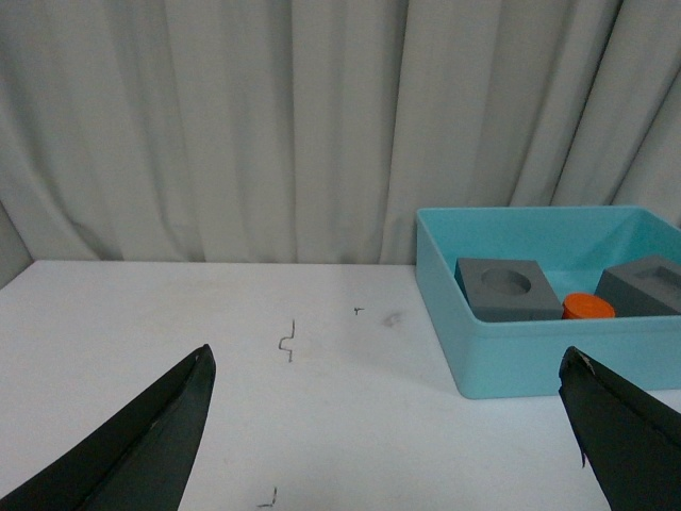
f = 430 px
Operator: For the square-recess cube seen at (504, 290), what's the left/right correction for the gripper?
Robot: 161 millimeters right
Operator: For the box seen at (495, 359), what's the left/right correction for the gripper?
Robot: 128 millimeters right
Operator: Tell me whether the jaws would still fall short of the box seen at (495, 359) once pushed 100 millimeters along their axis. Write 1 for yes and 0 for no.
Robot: 1
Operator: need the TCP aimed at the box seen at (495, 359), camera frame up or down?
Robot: down
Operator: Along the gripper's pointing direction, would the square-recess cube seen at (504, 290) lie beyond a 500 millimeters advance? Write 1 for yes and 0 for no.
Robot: 0
